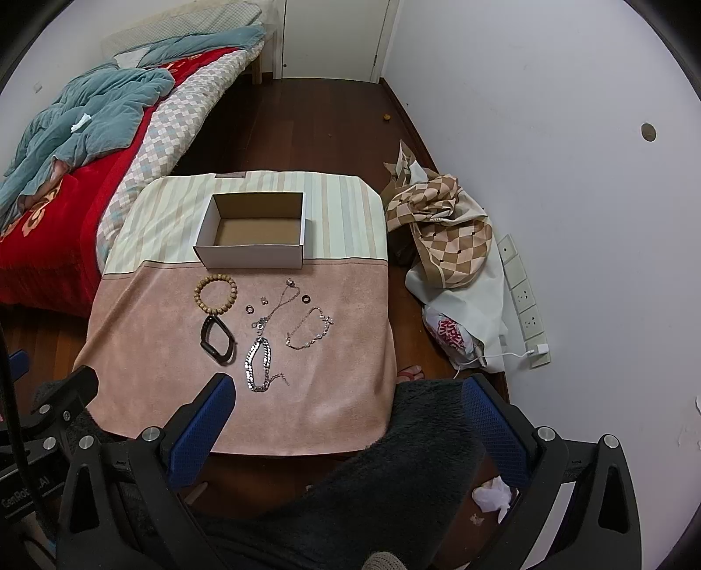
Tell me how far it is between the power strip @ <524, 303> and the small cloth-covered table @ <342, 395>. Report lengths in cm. 67.1
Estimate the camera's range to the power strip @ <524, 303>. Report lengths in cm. 72.5
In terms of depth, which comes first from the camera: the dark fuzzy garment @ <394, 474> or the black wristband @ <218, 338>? dark fuzzy garment
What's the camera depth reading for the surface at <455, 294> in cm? 80.8
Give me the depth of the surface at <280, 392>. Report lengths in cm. 37.0
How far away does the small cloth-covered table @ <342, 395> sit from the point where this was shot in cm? 38.1
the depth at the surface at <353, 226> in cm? 51.3
